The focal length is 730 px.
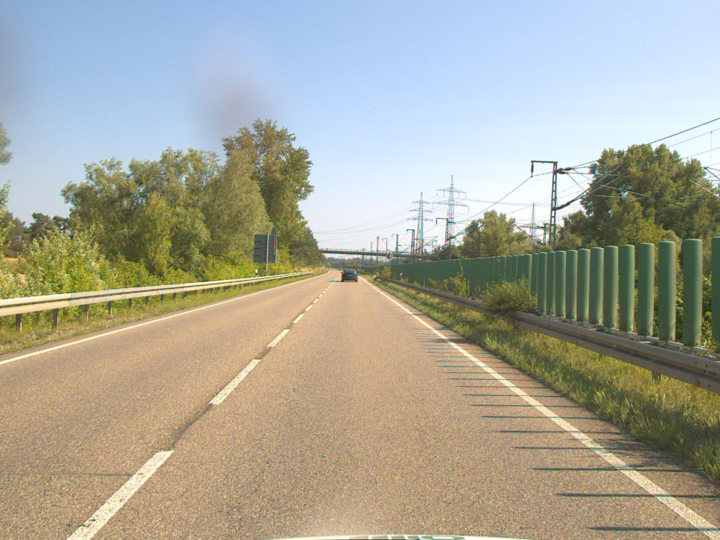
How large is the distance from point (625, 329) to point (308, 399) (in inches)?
192

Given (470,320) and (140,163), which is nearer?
(470,320)

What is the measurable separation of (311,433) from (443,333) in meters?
11.2

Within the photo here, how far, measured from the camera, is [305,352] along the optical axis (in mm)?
13153

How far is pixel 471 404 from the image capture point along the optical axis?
8294 millimetres

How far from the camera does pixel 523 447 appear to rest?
640cm

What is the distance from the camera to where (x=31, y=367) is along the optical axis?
10.7 m

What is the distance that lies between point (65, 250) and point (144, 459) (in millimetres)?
17587

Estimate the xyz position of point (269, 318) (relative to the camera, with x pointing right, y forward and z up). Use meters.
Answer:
(-2.65, 21.40, -1.36)

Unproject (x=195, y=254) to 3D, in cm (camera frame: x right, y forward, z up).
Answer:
(-1365, 6044, 126)

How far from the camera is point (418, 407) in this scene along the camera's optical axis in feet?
26.6

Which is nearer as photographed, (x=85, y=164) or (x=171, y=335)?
(x=171, y=335)

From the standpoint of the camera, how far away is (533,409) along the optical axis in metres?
8.09

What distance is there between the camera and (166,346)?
13.6m

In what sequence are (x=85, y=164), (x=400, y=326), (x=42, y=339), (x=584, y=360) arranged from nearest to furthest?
(x=584, y=360) < (x=42, y=339) < (x=400, y=326) < (x=85, y=164)

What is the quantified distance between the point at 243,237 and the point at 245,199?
13.5 feet

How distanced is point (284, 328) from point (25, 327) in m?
5.79

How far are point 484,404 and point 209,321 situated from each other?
12628mm

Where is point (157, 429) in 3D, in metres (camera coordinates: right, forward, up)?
(-1.90, 6.84, -1.42)

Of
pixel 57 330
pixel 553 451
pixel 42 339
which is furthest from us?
pixel 57 330

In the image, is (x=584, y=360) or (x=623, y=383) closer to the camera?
(x=623, y=383)

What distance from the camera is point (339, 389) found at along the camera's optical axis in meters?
9.24

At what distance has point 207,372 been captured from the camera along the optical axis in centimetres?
1045
